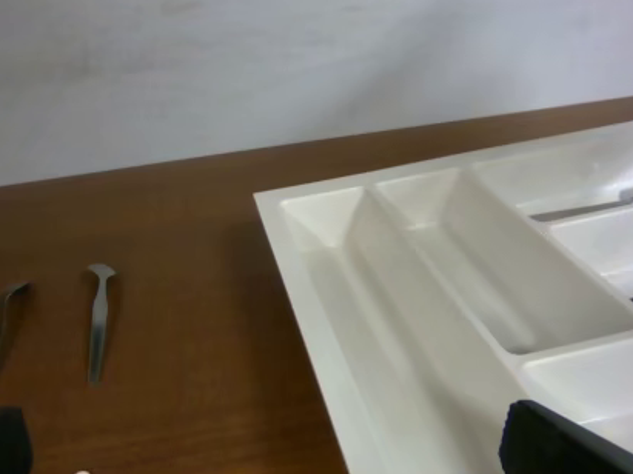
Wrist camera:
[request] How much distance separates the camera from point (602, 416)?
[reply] roughly 275 millimetres
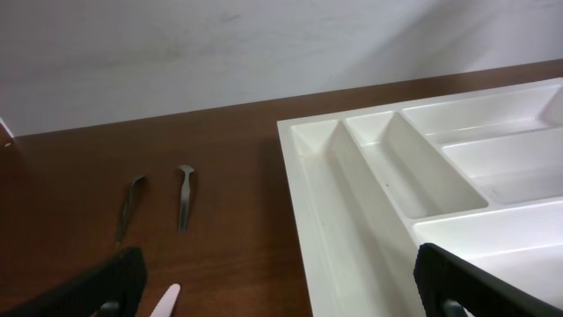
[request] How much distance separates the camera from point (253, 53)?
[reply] roughly 551 millimetres
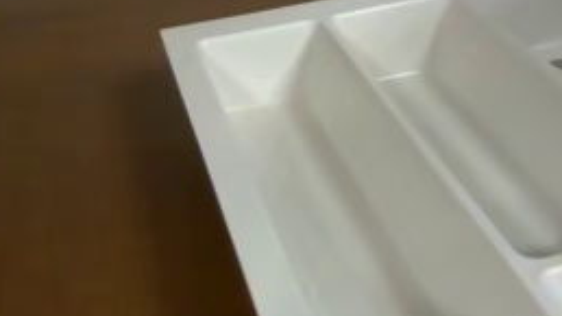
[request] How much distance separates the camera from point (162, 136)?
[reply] roughly 405 millimetres
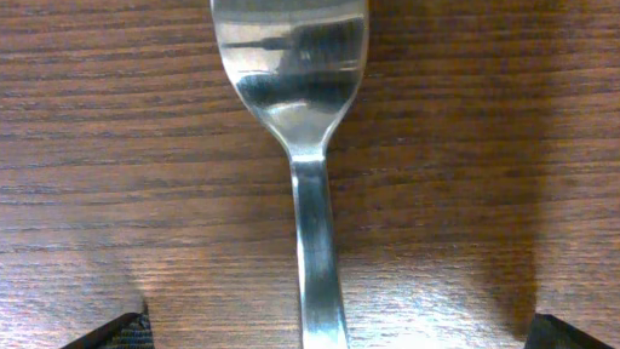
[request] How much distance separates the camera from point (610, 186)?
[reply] roughly 87 millimetres
